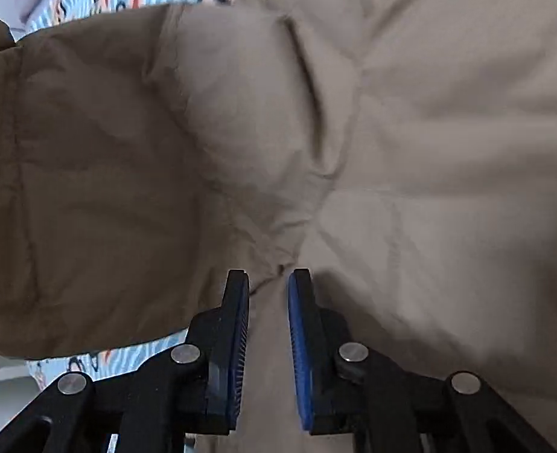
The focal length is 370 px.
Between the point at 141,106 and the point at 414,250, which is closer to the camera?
the point at 414,250

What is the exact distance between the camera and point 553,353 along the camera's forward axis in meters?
0.07

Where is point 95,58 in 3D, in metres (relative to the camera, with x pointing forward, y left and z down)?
(0.145, 0.085, -0.076)

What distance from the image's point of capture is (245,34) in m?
0.13

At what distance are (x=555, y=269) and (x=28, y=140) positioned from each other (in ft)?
0.63

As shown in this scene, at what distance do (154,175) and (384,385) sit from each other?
0.423 feet

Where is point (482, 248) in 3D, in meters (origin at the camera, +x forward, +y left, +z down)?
(0.092, -0.056, 0.007)

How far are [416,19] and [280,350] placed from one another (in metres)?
0.13

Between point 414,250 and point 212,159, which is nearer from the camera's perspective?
point 414,250

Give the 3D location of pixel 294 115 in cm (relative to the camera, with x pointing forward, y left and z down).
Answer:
(13.1, -0.6, -4.0)

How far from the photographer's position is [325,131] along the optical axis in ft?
0.43

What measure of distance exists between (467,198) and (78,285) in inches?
5.77

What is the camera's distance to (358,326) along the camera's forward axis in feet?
0.40

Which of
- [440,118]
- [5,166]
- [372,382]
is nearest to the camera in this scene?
[372,382]

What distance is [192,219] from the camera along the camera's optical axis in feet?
0.54

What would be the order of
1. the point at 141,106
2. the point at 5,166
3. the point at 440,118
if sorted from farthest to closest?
the point at 141,106 → the point at 5,166 → the point at 440,118

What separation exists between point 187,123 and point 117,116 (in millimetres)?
32

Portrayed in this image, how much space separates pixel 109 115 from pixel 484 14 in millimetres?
152

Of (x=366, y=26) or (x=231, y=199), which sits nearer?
(x=366, y=26)

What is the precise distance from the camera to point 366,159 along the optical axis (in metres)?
0.12

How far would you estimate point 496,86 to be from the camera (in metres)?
0.09

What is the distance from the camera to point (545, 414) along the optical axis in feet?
0.24

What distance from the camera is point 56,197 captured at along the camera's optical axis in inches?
5.31
